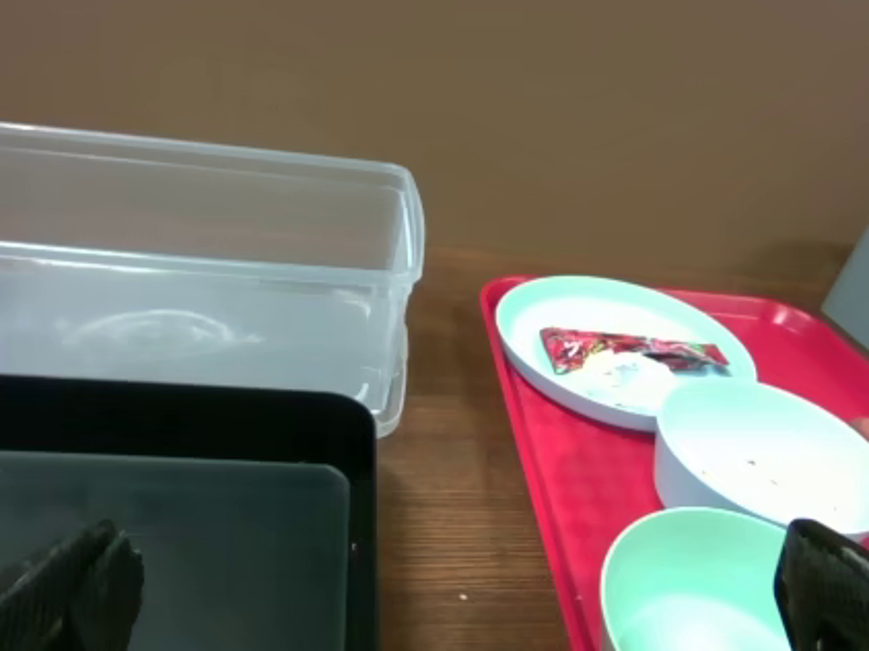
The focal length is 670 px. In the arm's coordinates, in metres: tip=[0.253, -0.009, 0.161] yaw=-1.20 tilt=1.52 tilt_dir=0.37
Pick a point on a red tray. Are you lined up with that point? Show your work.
Red tray: at (577, 487)
Spot straight below the gripper: below the image
Gap right in the image ≈ 0.092 m
Gap up in the image ≈ 0.212 m
Image right, in the arm's axes = (cos(yaw), sin(yaw)) = (cos(-1.20), sin(-1.20)) = (0.362, -0.932)
Image up, in the arm's axes = (-sin(yaw), cos(yaw)) = (0.932, 0.362)
Move = gap right · image right + gap up · image up = 0.092 · (0.362, -0.932) + 0.212 · (0.932, 0.362) = (0.231, -0.009) m
New position = tip + move = (0.253, -0.009) + (0.231, -0.009) = (0.484, -0.018) m
Length of the move = √(0.231² + (-0.009)²) = 0.231 m
Lined up (within 0.02 m)? 0.231 ≥ 0.02, so no
